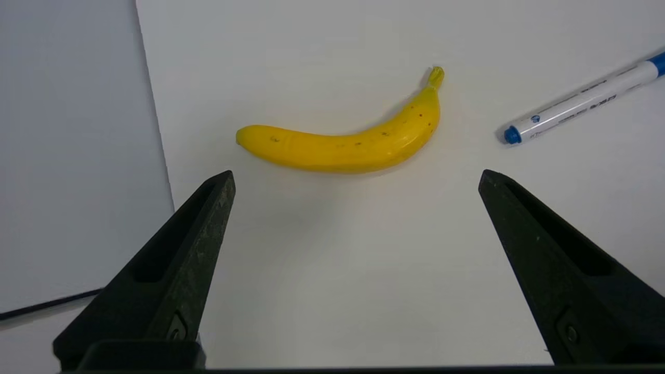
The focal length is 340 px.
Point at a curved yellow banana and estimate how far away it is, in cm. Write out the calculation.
Pixel: (368, 151)
Endpoints: (271, 161), (439, 108)
Size in pixels = sqrt((439 - 271)^2 + (161 - 108)^2) = 176 px
True size ≈ 15.1 cm
Distance = focal length * true size / size in pixels = 340 * 15.1 / 176 = 29.2 cm
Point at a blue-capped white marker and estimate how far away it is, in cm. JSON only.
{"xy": [601, 91], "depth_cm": 24.6}
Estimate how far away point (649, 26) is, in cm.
25.2
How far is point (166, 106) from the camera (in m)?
0.385
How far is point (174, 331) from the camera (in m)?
0.074
